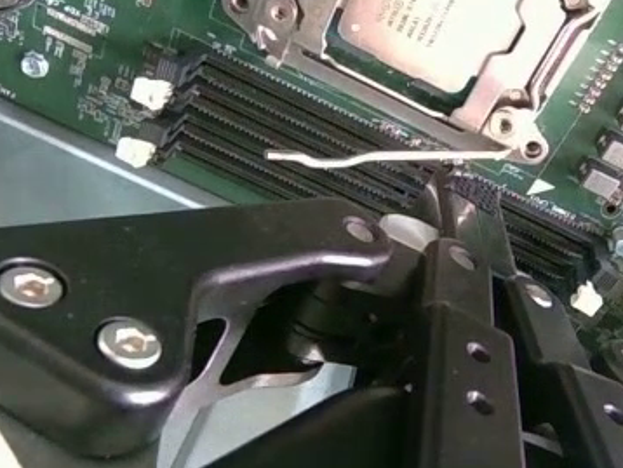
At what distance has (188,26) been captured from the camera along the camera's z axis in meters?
0.206

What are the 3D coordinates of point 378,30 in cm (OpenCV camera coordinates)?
(1.8, -5.4, 18.5)

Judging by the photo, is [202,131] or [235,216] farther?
[202,131]

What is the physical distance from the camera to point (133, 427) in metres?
0.073

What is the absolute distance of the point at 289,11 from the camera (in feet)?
0.620

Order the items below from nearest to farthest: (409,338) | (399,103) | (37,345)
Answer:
(37,345) < (409,338) < (399,103)

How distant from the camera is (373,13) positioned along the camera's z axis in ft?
0.600

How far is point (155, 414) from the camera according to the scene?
0.240 ft

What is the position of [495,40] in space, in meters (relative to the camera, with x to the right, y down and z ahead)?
(0.049, -0.051, 0.180)

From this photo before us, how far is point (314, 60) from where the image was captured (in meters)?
0.201

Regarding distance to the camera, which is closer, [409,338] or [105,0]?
[409,338]

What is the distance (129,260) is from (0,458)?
26mm

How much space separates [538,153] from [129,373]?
0.521 ft

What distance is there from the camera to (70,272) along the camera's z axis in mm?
82

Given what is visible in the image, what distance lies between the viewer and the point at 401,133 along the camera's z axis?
0.681ft

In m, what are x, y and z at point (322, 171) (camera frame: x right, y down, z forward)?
(0.004, -0.019, 0.217)

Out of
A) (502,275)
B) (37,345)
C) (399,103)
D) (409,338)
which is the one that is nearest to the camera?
(37,345)

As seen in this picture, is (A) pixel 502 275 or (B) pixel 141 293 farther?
(A) pixel 502 275

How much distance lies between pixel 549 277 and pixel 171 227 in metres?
0.156

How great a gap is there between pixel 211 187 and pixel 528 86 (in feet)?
0.348

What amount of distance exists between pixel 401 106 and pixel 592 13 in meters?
0.059

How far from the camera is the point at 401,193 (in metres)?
0.214
